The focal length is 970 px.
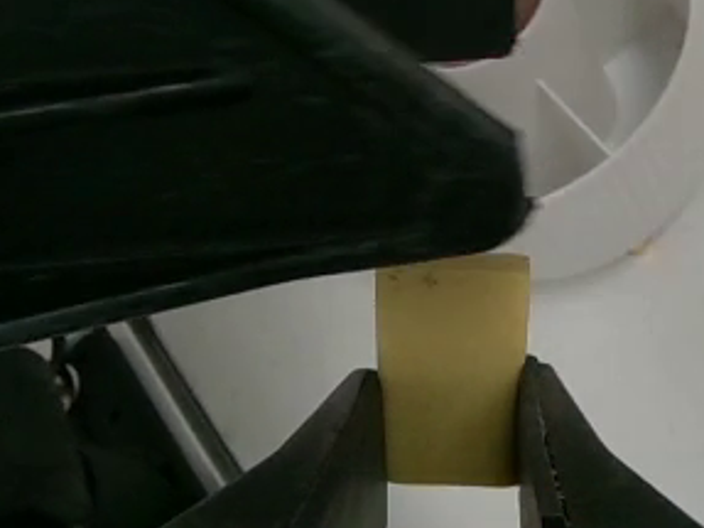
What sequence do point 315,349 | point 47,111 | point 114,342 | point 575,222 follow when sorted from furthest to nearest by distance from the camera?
point 114,342 > point 315,349 > point 575,222 > point 47,111

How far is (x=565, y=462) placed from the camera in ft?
0.33

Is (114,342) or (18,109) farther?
(114,342)

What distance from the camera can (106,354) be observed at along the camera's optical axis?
0.49m

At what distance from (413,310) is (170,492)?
12.89 inches

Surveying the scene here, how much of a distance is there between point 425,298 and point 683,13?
0.779 ft

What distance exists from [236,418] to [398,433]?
12.67 inches

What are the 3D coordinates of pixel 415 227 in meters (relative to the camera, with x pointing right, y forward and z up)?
(0.008, 0.114, 0.004)

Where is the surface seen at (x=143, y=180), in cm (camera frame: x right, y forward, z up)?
(-2.3, 11.2, 0.9)

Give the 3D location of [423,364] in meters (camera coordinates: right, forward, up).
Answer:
(0.010, 0.139, -0.014)

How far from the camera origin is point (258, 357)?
0.46 meters

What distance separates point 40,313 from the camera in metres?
0.12

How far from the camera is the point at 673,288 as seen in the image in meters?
0.38

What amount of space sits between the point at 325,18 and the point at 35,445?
0.28m

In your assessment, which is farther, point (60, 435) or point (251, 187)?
point (60, 435)

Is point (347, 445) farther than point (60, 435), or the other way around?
point (60, 435)

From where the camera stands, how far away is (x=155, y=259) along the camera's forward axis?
0.12 metres

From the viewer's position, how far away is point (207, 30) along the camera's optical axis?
105 millimetres

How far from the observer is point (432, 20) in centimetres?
19.2

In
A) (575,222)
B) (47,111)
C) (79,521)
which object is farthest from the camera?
(79,521)

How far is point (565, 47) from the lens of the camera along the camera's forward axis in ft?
1.08

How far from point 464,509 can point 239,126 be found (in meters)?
0.31

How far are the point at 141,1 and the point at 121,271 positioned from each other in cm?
3.1
